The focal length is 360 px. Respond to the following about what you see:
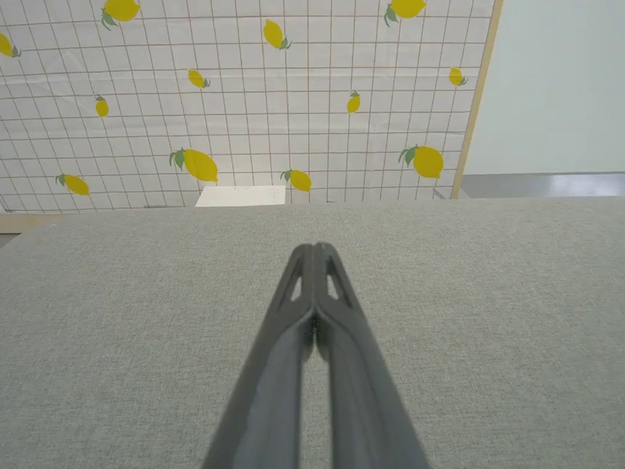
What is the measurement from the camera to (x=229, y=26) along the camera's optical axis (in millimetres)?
728

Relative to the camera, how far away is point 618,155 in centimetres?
113.7

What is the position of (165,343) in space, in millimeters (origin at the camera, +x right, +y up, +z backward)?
(-107, -80, -255)

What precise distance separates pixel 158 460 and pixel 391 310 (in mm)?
181

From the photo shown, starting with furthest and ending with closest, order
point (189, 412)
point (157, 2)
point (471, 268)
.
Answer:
point (157, 2), point (471, 268), point (189, 412)

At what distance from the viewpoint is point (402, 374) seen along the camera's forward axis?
231 millimetres

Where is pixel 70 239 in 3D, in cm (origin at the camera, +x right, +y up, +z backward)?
(-27.1, -0.5, -38.4)

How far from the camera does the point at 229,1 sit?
702 millimetres

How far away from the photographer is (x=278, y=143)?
2.898ft

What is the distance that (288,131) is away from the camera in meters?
0.867

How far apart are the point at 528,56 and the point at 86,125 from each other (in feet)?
3.813

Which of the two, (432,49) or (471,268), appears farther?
(432,49)

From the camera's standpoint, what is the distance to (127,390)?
0.737 ft

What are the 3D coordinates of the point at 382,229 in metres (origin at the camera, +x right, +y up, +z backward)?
(0.074, 0.006, -0.377)

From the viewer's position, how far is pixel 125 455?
7.63 inches

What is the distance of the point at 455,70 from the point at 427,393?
2.599 ft

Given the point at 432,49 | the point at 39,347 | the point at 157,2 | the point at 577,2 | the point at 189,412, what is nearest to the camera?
the point at 189,412

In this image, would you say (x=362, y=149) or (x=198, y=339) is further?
(x=362, y=149)

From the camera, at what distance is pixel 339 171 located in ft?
3.063

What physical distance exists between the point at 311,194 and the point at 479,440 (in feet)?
2.629

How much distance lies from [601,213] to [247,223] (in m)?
0.410

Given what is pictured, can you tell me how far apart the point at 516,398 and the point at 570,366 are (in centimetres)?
5.1

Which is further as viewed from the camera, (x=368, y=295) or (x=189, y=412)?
(x=368, y=295)
